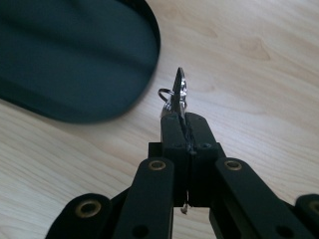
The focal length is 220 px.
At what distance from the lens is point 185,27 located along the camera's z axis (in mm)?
244

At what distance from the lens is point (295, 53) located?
248 mm

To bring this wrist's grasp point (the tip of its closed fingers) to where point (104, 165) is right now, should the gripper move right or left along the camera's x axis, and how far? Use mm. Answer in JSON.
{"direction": "left", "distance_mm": 68}

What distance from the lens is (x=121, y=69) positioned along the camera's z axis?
0.232m

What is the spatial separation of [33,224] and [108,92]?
0.152m

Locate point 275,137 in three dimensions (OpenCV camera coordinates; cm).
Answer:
(13.0, 2.1, 23.8)

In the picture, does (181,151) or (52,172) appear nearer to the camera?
(181,151)

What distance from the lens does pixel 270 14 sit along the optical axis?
25.1 centimetres

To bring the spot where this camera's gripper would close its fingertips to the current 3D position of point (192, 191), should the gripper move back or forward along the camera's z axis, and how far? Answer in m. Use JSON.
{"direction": "back", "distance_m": 0.028}

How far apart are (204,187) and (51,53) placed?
21.8 centimetres

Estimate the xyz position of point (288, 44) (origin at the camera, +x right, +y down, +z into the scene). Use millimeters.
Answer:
(151, -88, 249)

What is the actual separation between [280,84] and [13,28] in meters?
0.298

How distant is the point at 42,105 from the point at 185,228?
195 mm

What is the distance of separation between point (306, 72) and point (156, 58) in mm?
175

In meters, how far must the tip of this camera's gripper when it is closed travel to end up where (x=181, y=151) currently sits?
0.029

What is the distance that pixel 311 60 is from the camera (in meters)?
0.248

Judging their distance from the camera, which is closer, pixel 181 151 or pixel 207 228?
pixel 181 151

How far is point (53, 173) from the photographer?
0.222m

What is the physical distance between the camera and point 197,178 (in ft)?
0.272

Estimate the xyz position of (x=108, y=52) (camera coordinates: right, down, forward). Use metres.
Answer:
(-0.053, -0.072, 0.232)

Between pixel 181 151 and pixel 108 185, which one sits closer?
pixel 181 151

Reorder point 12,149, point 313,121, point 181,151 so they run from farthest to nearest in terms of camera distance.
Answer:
point 313,121
point 12,149
point 181,151

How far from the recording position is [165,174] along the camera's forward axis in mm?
69

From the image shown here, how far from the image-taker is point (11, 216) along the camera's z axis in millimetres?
216

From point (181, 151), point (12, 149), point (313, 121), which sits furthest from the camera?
point (313, 121)

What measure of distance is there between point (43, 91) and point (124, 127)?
91mm

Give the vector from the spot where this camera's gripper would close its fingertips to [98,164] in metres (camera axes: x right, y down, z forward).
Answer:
(-0.074, 0.040, 0.113)
